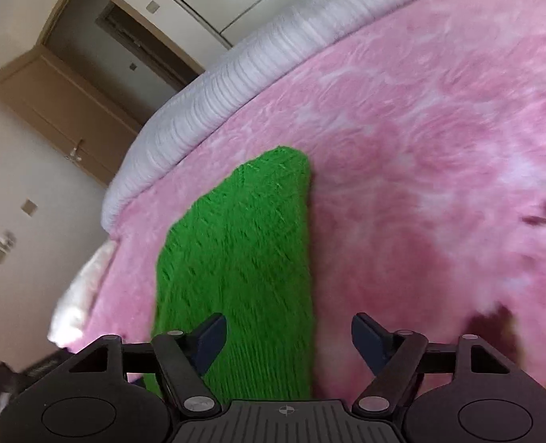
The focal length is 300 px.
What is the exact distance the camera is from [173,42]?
6.083 feet

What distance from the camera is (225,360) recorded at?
0.201 meters

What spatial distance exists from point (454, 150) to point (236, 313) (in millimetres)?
219

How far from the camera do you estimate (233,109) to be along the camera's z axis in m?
0.786

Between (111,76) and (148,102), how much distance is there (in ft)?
1.894

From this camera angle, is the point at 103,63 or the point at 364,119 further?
the point at 103,63

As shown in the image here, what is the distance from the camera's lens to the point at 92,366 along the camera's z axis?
0.069 m

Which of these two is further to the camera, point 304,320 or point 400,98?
point 400,98

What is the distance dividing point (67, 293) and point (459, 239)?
0.957 meters

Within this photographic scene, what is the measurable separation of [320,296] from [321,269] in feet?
0.080

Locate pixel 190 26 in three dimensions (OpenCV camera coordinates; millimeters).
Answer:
(-610, -1433, 1769)

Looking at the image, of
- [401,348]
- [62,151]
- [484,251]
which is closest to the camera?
[401,348]

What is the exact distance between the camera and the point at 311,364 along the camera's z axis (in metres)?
0.180

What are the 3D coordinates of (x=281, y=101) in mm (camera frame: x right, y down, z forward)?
(14, -240, 560)

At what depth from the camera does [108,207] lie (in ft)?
3.592

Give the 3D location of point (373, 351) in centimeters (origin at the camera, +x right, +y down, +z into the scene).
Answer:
(3.7, 4.8, 9.9)

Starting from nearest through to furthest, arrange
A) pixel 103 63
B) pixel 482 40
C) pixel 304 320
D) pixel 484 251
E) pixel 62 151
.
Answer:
pixel 484 251
pixel 304 320
pixel 482 40
pixel 62 151
pixel 103 63

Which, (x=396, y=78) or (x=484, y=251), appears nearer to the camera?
(x=484, y=251)

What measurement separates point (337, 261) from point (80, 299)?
2.478 ft

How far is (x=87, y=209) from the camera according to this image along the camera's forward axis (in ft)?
5.761

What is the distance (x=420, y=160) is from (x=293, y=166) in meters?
0.120

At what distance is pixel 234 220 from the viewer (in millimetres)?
288

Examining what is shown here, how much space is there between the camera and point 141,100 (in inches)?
118.04
